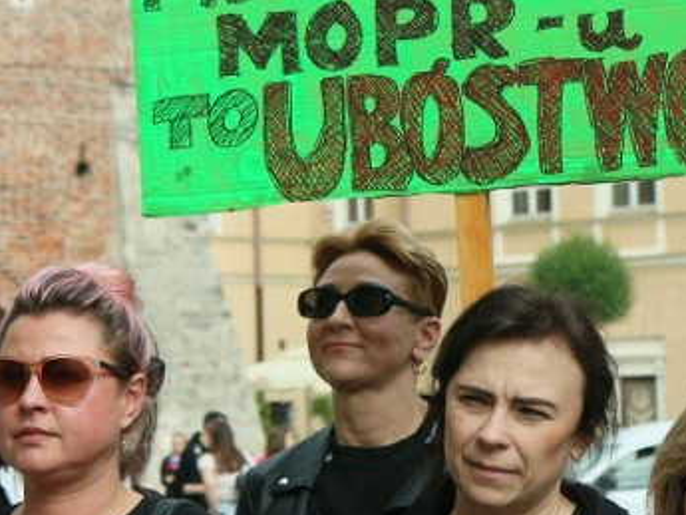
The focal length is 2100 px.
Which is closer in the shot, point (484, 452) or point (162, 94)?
point (484, 452)

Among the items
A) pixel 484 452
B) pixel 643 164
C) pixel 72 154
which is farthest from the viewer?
pixel 72 154

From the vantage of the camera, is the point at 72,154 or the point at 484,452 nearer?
the point at 484,452

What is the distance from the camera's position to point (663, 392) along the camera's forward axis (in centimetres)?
3539

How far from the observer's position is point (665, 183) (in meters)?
34.8

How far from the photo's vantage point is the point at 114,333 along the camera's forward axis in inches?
148

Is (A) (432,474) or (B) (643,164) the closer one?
(A) (432,474)

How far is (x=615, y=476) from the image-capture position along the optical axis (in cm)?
1294

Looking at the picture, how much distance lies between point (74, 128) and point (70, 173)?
0.66 m

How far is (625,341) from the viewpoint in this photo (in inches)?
1404

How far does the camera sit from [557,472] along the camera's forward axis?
357 cm

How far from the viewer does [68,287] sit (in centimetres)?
379

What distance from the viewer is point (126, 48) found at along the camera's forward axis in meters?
31.2

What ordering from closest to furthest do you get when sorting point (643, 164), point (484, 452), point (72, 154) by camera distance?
point (484, 452) < point (643, 164) < point (72, 154)

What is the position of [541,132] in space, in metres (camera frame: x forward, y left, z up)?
(5.00, -0.47, 0.30)

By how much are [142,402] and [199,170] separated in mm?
1465

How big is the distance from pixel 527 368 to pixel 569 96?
1539mm

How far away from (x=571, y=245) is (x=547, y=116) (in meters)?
28.3

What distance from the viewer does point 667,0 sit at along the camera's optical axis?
4906 mm

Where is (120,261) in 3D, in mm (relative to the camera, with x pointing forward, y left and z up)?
(30157, 3197, -58)

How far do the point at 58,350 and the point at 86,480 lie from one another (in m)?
0.23

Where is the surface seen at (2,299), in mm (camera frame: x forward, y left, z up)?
(29725, 4811, -592)

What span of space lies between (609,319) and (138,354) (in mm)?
30668
